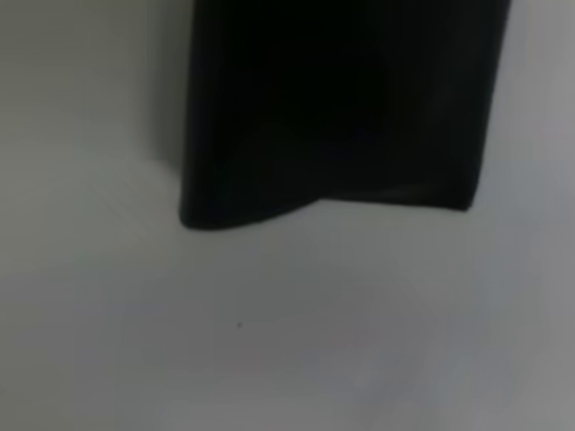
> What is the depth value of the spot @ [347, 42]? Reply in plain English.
In this image, the depth of the spot @ [347, 42] is roughly 19.8 cm.
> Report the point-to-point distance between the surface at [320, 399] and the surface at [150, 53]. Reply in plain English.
Going straight from the surface at [320, 399] to the surface at [150, 53] covers 10.5 cm.
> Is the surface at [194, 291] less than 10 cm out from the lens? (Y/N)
N
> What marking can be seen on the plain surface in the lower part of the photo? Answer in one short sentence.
There is a tiny dark speck on it.
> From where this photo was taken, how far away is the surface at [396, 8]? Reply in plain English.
The scene depth at the surface at [396, 8] is 19.7 cm.
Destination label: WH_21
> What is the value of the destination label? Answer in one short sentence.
The destination label is WH_21.
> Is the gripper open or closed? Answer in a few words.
Can't tell from this photo
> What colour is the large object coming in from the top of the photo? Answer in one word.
Black
